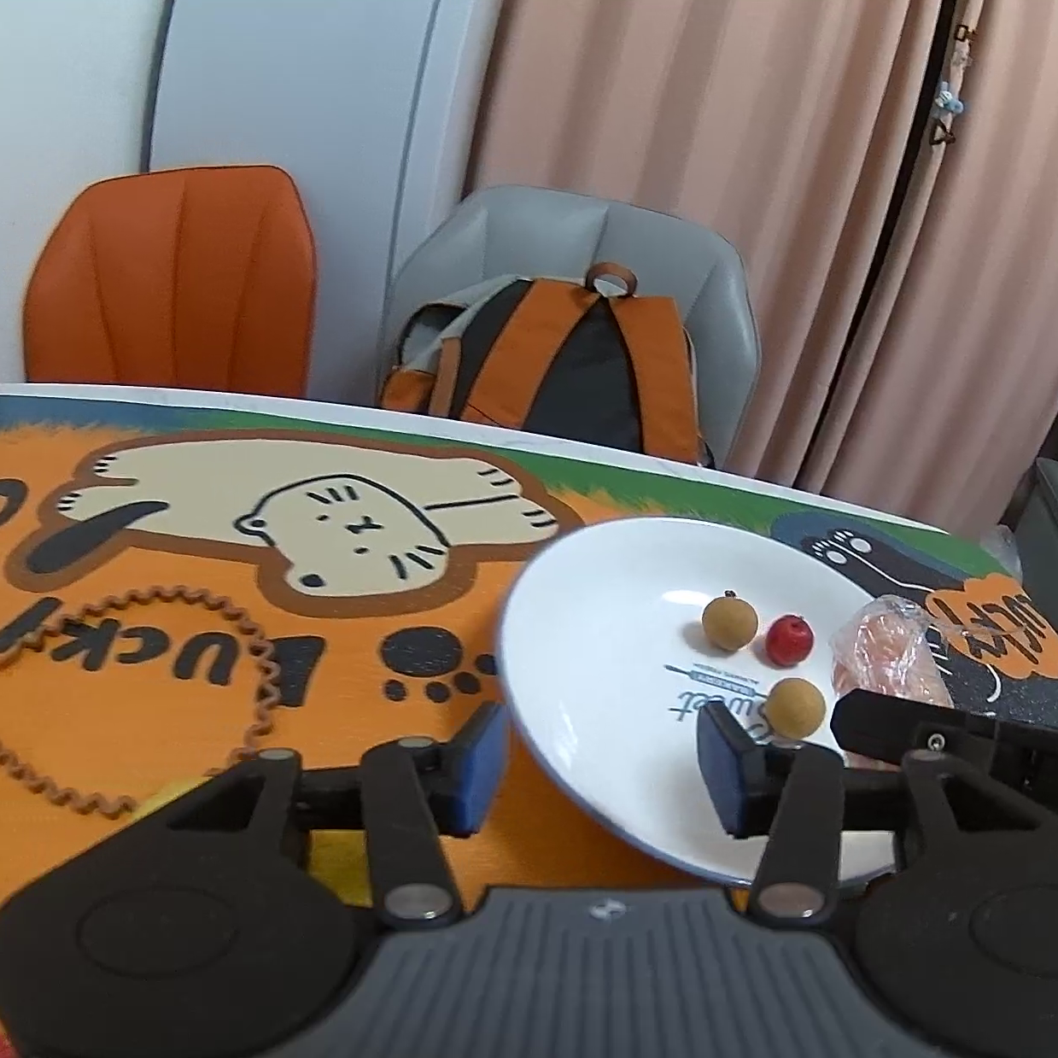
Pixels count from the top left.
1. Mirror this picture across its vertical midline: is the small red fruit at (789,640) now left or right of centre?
left
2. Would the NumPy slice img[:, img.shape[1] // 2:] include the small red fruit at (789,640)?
yes
